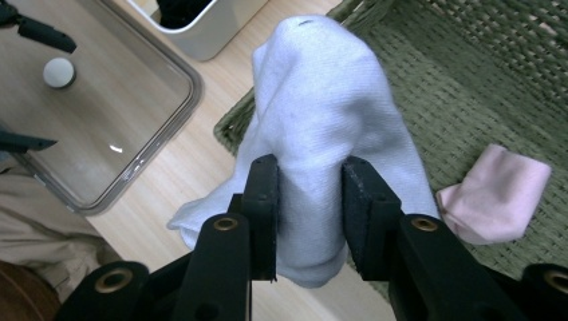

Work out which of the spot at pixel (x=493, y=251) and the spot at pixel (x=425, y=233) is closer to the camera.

The spot at pixel (x=425, y=233)

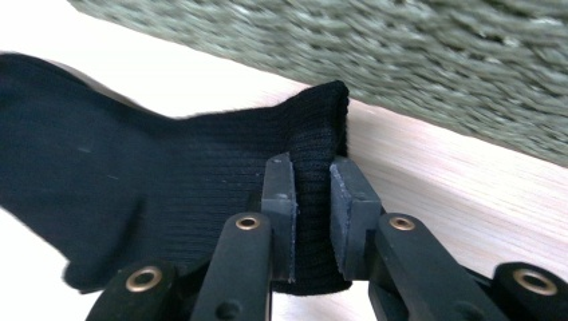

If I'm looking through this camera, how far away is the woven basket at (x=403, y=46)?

9.6 cm

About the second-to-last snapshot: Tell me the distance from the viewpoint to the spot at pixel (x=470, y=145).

30.1 cm

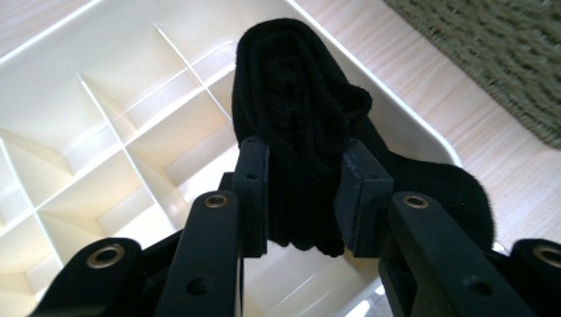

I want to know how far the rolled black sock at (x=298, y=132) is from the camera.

9.6 cm

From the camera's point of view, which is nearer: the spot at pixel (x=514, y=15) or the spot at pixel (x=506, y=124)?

The spot at pixel (x=514, y=15)

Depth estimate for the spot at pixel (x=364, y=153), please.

9.2 cm

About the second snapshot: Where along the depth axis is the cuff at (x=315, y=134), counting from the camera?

9.6 cm

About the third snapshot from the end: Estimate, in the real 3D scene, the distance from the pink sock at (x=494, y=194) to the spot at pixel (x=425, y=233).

24.3 cm

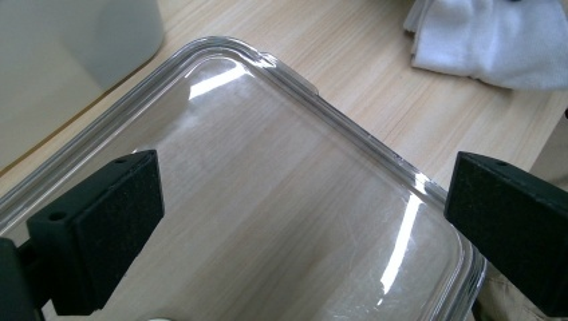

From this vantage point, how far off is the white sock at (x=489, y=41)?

17.9 cm

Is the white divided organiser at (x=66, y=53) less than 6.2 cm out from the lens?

No

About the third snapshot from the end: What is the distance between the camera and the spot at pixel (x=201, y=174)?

12.8 cm

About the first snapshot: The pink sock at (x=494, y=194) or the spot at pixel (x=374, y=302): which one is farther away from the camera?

The spot at pixel (x=374, y=302)

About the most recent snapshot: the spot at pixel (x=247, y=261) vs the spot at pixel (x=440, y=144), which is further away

The spot at pixel (x=440, y=144)

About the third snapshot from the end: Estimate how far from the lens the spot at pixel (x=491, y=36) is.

7.8 cm

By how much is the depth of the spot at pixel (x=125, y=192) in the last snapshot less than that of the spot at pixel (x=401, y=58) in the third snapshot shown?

14.6 cm

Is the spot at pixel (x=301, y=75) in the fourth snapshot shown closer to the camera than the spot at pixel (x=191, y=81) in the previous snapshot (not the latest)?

Yes

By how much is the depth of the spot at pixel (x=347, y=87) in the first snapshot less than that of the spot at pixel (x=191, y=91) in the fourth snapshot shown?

7.9 cm

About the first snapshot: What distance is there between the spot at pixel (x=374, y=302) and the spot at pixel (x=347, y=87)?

27.7 cm

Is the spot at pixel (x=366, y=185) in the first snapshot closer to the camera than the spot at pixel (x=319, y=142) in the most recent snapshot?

Yes

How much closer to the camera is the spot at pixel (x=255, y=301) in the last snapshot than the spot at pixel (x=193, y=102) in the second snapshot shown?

2.3 cm

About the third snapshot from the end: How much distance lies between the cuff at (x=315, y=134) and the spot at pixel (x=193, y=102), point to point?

9.1 cm

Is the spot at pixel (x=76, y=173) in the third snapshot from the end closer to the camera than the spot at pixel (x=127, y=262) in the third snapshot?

No

